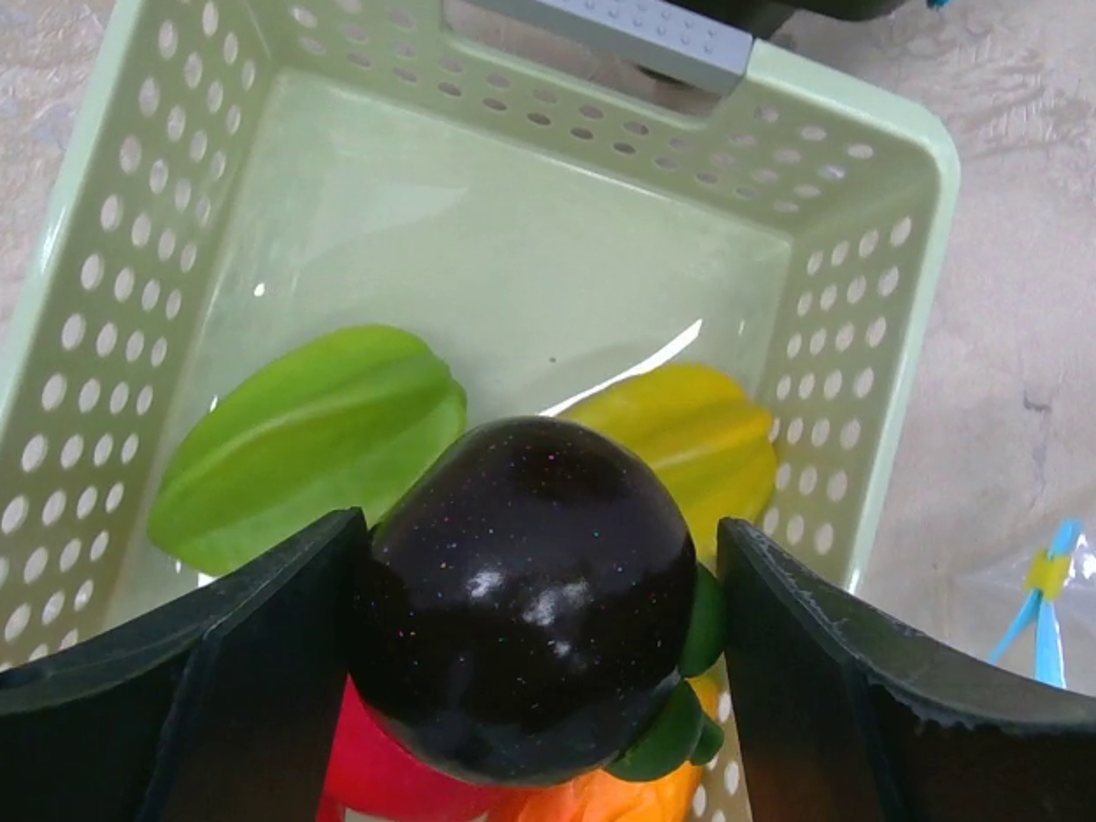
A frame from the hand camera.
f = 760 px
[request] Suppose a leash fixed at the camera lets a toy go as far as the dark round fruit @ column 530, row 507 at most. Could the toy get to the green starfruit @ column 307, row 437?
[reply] No
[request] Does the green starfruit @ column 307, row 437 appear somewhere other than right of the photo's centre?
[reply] Yes
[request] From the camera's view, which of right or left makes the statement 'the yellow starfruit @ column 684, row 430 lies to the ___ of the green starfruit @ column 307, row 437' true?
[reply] Right
